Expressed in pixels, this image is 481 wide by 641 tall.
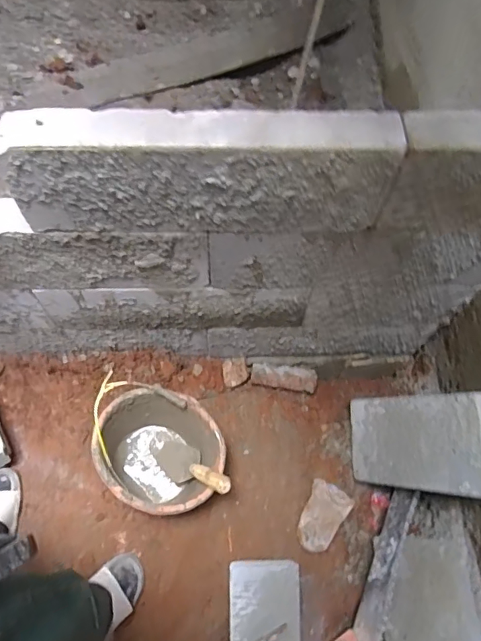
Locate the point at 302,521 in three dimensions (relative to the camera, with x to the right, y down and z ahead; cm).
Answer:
(14.9, 48.2, 116.7)

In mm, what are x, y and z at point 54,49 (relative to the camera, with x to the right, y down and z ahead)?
(-700, -1021, 1828)

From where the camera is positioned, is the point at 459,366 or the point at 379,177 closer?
the point at 379,177

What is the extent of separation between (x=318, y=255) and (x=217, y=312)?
0.970 ft

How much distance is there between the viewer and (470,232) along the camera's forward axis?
88.3cm

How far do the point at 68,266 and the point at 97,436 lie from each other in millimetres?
360

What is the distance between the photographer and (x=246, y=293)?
3.444ft

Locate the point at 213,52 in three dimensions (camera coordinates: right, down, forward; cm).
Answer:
(-10.7, -105.4, 191.0)

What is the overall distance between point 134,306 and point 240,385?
0.409 metres

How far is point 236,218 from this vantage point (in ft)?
2.683

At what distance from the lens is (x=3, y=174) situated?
28.15 inches

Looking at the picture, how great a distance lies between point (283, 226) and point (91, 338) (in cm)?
64.2

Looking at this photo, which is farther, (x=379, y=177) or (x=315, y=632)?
(x=315, y=632)

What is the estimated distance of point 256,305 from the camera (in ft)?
3.593

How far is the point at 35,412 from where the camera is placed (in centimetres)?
124.9

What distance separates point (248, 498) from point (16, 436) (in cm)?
61.5

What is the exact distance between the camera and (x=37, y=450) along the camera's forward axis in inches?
48.09

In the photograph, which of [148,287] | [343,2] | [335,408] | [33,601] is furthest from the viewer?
[343,2]

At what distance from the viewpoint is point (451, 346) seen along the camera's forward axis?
1.205 metres

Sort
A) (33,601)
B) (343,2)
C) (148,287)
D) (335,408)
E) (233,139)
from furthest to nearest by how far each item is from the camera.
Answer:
(343,2) > (335,408) > (148,287) > (233,139) > (33,601)

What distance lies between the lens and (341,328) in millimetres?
1230

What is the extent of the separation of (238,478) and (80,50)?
1691mm

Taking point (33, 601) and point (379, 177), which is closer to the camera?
point (33, 601)
